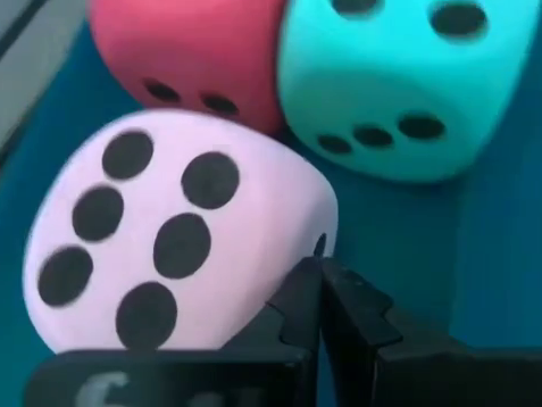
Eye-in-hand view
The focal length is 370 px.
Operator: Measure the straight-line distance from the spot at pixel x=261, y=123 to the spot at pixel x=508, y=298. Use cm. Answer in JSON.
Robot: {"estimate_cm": 11.9}
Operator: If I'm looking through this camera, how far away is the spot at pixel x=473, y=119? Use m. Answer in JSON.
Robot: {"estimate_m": 0.118}
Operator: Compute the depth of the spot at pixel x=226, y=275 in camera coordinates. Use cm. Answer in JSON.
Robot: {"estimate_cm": 9.9}
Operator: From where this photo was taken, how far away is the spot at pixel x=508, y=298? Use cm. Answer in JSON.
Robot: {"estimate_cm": 12.2}
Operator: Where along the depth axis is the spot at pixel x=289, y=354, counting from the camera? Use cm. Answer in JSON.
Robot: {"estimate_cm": 3.6}
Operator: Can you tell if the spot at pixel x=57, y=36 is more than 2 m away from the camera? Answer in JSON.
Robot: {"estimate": false}
